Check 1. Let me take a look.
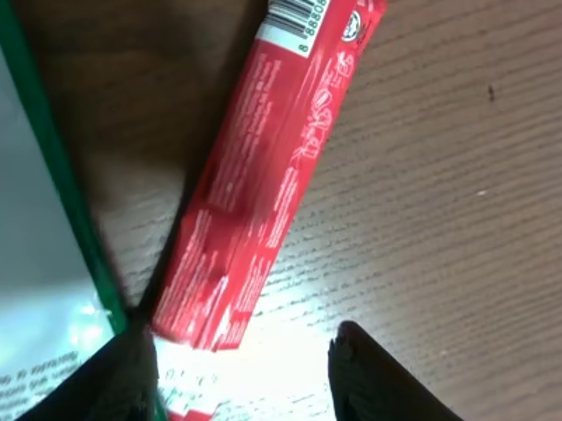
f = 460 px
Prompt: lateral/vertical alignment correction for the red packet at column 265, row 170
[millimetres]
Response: Slide 7 millimetres to the right and 23 millimetres up.

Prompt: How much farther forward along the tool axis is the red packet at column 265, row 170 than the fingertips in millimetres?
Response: Close to 38 millimetres.

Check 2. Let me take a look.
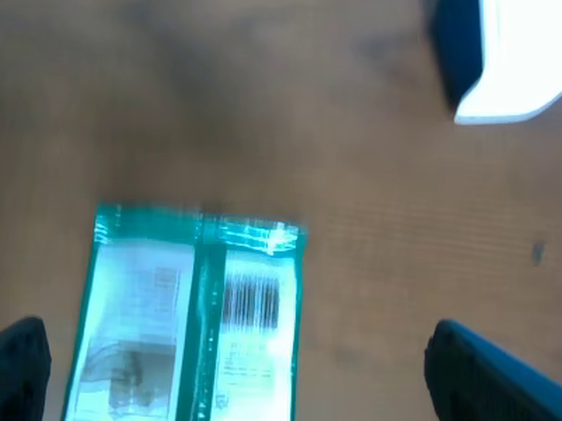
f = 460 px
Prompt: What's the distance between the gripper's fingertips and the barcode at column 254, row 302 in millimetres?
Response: My estimate: 196 millimetres.

